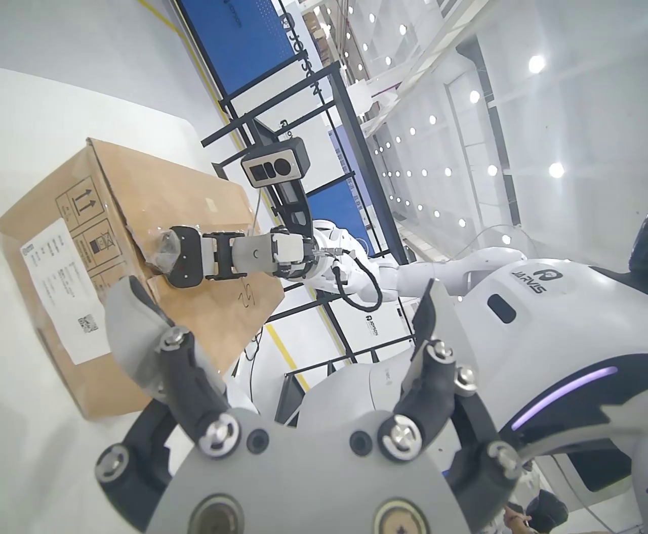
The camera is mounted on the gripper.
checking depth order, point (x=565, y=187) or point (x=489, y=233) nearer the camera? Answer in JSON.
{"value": "point (x=565, y=187)"}
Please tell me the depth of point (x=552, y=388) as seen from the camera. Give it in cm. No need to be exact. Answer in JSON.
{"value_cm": 27}
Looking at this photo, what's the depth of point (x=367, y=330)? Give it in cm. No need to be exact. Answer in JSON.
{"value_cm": 363}
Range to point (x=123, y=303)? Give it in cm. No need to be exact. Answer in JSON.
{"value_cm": 8}
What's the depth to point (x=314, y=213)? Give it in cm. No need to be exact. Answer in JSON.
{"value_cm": 319}
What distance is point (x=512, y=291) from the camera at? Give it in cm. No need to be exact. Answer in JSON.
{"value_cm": 35}
